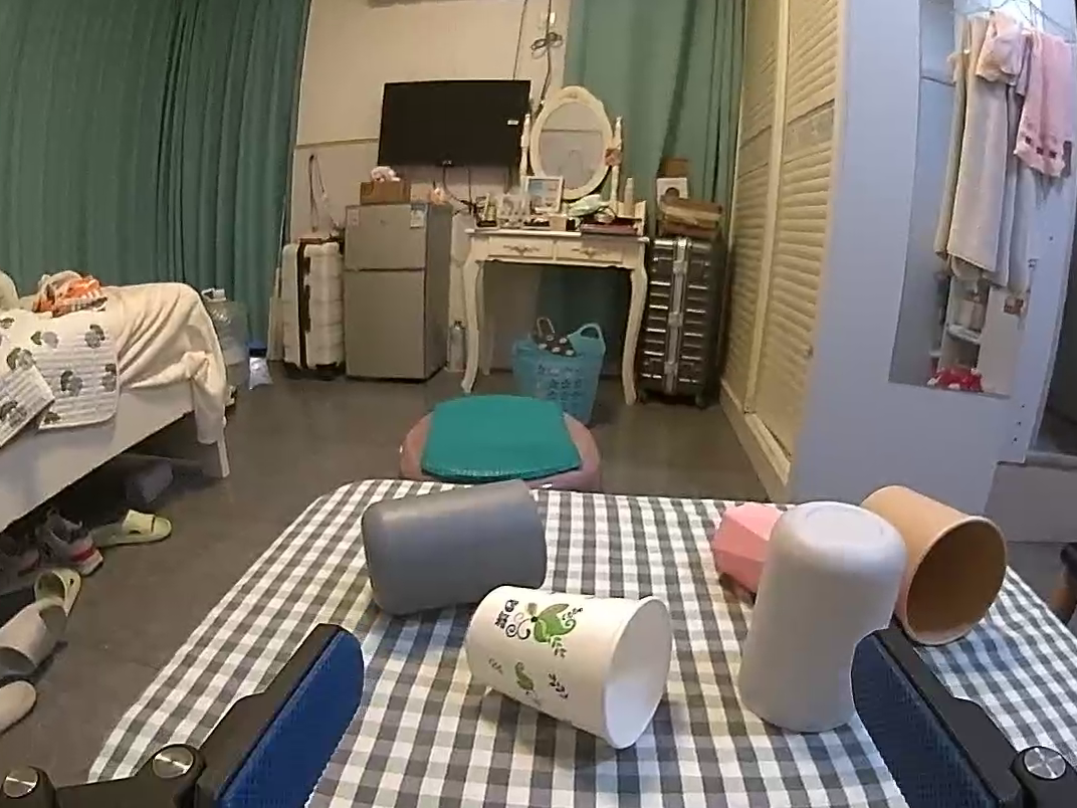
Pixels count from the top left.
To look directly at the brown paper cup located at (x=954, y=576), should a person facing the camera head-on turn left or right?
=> Left
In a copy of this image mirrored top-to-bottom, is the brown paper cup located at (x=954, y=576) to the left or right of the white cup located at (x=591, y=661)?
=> Right
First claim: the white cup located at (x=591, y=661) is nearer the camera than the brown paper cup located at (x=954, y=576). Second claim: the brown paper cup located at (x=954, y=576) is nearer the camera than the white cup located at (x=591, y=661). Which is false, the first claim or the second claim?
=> The second claim
